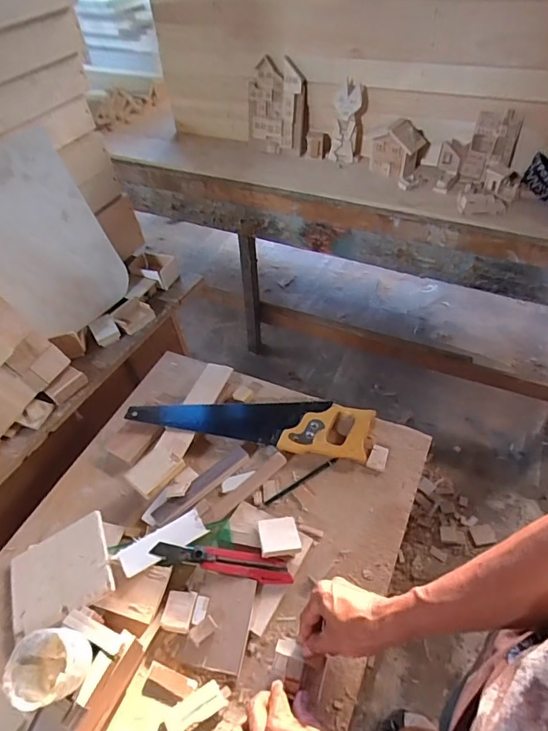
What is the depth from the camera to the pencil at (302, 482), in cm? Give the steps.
Opposite edges: (264, 505), (336, 459)
Physical size across the line of sight ~ 13.1 cm
Size in pixels = sqrt((336 - 264)**2 + (505 - 459)**2) = 85 px
Focal length ~ 460 px
Depth = focal length * physical size / size in pixels = 460 * 13.1 / 85 = 70.9 cm
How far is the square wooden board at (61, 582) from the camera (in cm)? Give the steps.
Opposite edges: (99, 512), (16, 638)
Physical size across the line of sight ~ 20.6 cm
Size in pixels = sqrt((99 - 16)**2 + (638 - 512)**2) = 151 px
Depth = focal length * physical size / size in pixels = 460 * 20.6 / 151 = 62.8 cm
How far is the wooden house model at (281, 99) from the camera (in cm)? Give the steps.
Opposite edges: (285, 56), (287, 154)
Physical size across the line of sight ~ 31.3 cm
Size in pixels = sqrt((287 - 285)**2 + (154 - 56)**2) = 98 px
Depth = focal length * physical size / size in pixels = 460 * 31.3 / 98 = 146.9 cm
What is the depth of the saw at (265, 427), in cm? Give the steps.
Opposite edges: (130, 407), (372, 438)
Physical size across the line of sight ~ 41.6 cm
Size in pixels = sqrt((372 - 130)**2 + (438 - 407)**2) = 244 px
Depth = focal length * physical size / size in pixels = 460 * 41.6 / 244 = 78.4 cm
